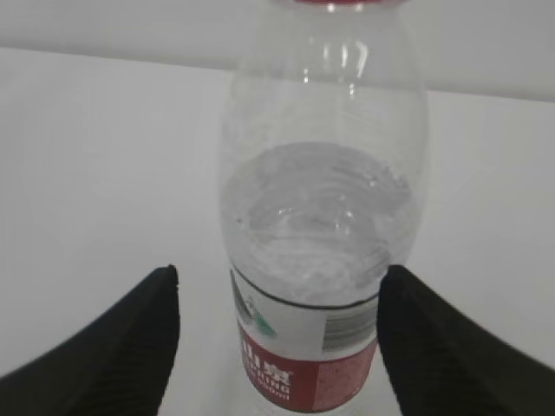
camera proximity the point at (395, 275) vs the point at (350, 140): the point at (395, 275)
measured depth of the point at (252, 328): 17.4 centimetres
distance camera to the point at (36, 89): 44.2 centimetres
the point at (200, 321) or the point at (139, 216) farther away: the point at (139, 216)
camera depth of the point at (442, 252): 28.4 centimetres
